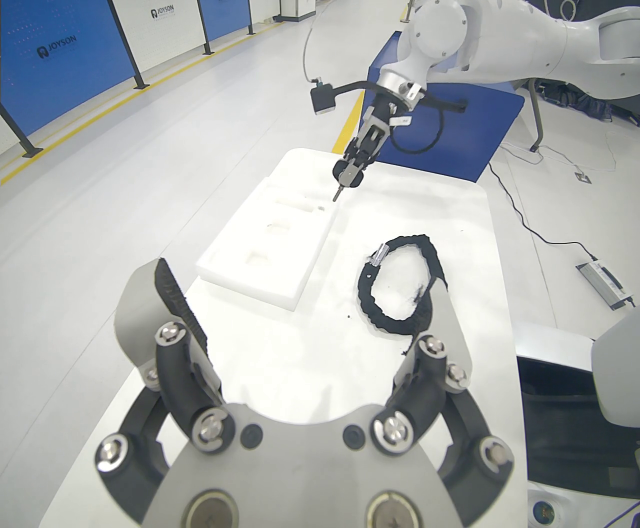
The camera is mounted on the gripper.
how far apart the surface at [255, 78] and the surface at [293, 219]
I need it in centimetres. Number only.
317.1

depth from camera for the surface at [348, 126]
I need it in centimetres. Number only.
211.5

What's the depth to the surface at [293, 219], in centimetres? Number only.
53.4

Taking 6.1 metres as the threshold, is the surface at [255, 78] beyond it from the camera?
no

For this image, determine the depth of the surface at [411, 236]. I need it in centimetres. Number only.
52.4

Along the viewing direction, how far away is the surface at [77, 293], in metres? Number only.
1.166

